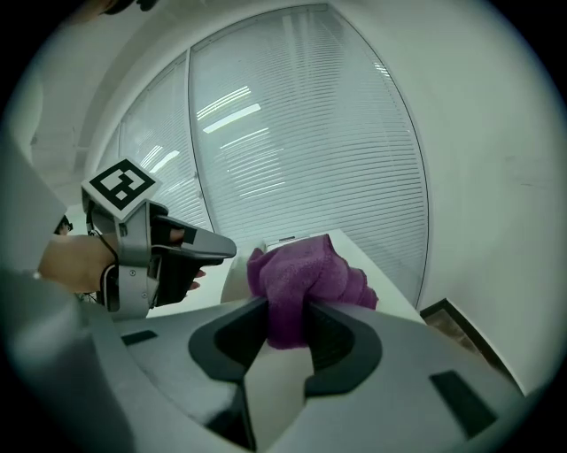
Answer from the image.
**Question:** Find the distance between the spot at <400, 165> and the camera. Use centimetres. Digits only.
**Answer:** 45.5

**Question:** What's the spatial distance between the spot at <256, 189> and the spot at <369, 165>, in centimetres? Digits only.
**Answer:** 51.3

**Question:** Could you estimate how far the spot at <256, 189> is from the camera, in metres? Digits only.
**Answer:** 0.594

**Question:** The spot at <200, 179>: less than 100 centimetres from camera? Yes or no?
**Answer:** yes

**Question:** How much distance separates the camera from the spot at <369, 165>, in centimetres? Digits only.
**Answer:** 48.6

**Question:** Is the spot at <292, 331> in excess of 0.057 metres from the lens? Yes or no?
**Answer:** yes

